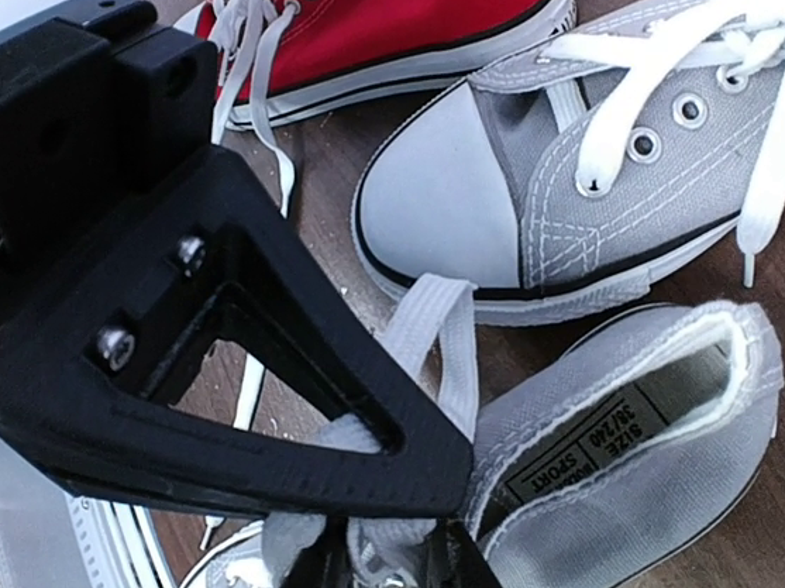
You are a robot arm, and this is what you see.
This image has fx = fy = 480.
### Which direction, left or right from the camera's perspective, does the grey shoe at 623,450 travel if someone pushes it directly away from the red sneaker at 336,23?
Right.

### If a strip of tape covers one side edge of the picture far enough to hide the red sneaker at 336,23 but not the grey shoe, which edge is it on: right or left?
Left.

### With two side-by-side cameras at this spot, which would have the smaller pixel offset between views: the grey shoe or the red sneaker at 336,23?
The red sneaker.

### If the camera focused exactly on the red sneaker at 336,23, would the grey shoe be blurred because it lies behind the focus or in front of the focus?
In front of the focus.

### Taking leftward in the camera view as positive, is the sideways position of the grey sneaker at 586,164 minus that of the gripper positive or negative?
Negative.

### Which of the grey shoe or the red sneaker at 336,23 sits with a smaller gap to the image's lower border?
The grey shoe.

